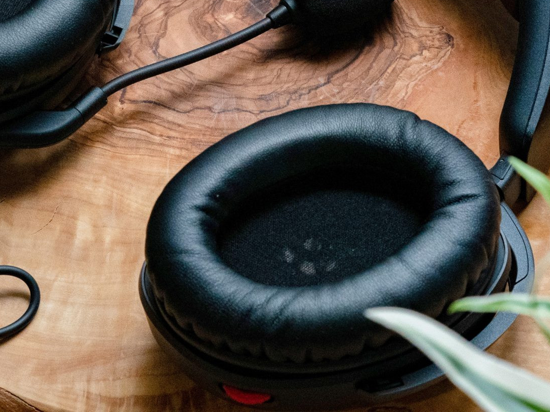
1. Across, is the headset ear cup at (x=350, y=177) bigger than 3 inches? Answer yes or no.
Yes.
